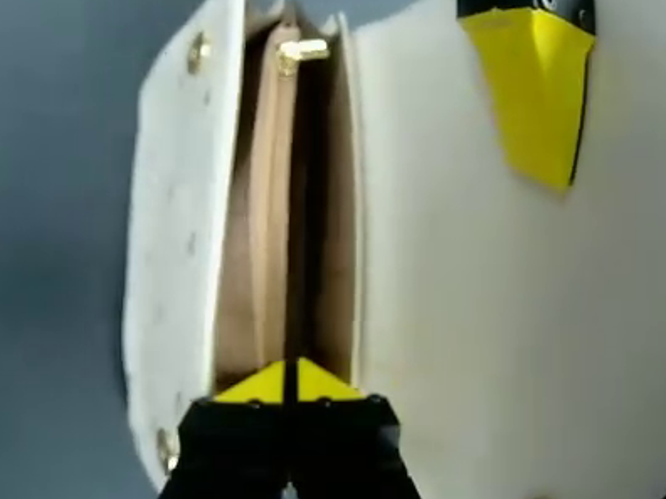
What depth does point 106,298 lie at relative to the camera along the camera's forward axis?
0.17 metres

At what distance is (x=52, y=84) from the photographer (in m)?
0.15

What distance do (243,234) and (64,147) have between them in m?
0.14

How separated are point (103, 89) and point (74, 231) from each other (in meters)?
0.09

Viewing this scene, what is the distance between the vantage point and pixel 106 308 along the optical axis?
0.547ft

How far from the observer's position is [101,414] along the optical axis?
0.15 meters

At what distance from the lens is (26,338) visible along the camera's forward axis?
13.4cm

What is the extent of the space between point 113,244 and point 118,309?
0.04m

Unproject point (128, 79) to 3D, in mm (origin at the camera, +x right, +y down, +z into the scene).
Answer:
(-130, -110, 185)

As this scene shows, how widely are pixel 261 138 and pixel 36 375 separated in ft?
0.57

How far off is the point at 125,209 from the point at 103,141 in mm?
44

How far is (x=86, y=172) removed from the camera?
0.17m

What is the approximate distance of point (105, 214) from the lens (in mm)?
172

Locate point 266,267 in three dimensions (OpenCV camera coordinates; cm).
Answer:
(-2.1, 0.6, 11.1)

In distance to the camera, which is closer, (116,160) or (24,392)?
(24,392)

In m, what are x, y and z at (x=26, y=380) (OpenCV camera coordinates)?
(-0.161, 0.076, 0.130)

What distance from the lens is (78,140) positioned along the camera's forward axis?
0.534 feet

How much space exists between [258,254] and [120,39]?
20.0 cm

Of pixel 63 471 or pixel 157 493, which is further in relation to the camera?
pixel 157 493

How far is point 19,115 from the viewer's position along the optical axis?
0.452 feet
